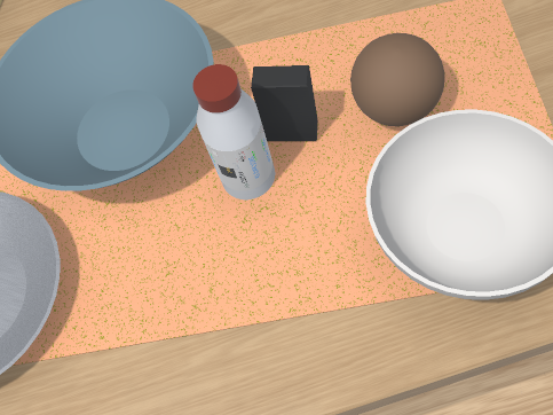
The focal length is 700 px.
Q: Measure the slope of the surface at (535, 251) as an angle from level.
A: 44 deg
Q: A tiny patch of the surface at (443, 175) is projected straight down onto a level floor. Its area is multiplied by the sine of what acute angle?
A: 56 deg
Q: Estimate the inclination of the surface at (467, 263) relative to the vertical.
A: 85 deg
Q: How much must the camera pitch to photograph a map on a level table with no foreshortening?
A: 28 deg
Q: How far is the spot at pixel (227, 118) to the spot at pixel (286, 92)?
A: 66 mm
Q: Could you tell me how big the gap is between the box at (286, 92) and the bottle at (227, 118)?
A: 12 mm
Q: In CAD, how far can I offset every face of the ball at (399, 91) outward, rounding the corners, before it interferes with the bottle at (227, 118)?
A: 76 mm
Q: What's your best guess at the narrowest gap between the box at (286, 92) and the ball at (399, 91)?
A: 29 mm
